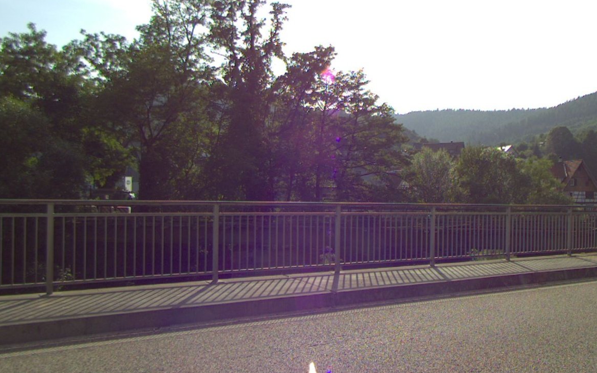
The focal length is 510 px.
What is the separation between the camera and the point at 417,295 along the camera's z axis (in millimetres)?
7586

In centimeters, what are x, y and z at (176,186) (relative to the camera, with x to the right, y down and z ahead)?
(-868, -2, 3708)

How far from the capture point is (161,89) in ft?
116

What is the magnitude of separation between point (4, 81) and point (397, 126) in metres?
29.3

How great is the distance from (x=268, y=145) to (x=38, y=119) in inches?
724

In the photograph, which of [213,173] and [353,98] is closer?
[213,173]

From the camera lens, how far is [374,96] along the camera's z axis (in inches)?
1693

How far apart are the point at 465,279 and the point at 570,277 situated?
257 cm

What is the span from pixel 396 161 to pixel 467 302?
38762 mm

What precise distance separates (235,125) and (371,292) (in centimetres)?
3030

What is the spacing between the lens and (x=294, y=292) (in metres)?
6.92

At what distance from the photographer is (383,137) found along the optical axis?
4207 centimetres

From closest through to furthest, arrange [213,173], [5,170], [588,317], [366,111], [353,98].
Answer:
[588,317]
[5,170]
[213,173]
[353,98]
[366,111]

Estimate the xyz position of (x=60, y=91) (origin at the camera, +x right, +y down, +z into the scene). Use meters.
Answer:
(-15.92, -6.11, 35.31)

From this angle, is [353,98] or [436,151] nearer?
[353,98]

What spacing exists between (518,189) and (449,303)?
5945 centimetres

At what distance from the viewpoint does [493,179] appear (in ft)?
204

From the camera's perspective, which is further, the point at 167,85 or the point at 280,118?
the point at 280,118

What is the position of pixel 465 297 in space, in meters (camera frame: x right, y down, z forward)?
(2.51, 1.60, 7.38)

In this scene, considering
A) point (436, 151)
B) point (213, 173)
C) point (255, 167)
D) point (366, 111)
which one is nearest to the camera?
point (213, 173)

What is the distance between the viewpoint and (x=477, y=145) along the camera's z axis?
223 ft

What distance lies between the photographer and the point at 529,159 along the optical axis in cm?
6938

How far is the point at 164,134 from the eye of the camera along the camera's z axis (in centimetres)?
3783
